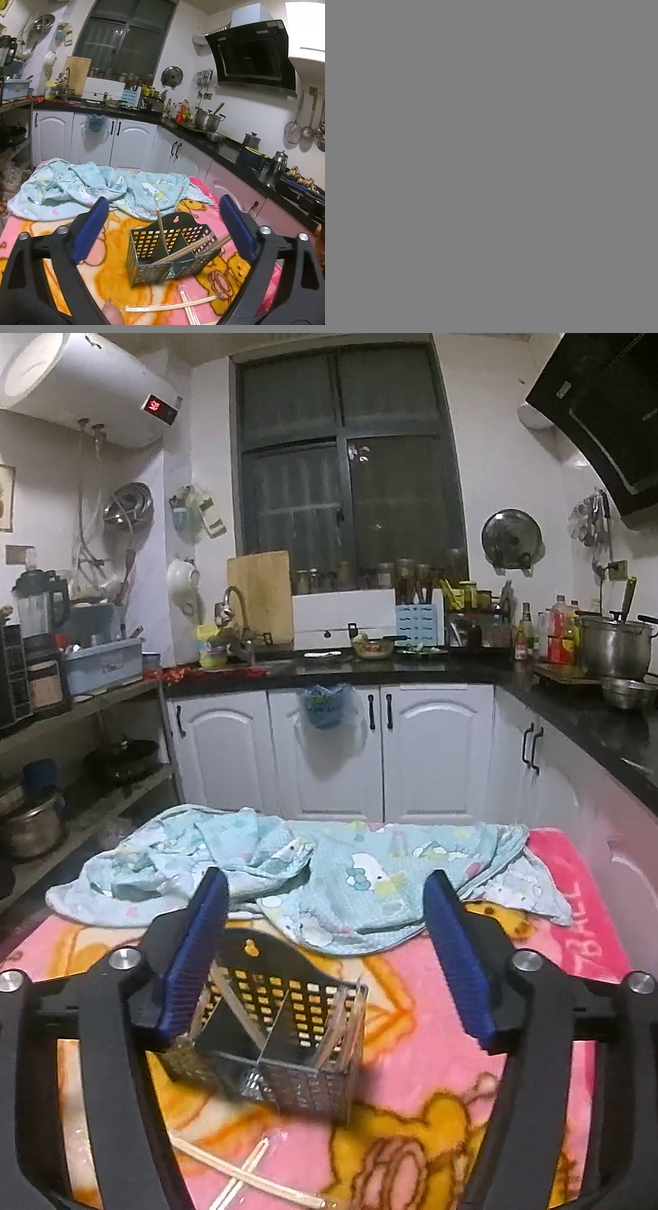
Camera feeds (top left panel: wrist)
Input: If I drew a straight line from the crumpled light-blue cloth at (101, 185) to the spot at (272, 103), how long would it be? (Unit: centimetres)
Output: 130 centimetres.
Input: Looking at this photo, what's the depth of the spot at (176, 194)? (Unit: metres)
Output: 0.59 metres.
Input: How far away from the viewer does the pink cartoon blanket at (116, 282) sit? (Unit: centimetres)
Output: 24 centimetres.
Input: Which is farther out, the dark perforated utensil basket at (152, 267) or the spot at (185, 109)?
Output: The spot at (185, 109).
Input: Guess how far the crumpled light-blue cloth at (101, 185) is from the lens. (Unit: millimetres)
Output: 462 millimetres.
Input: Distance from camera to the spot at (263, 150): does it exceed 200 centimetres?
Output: No.
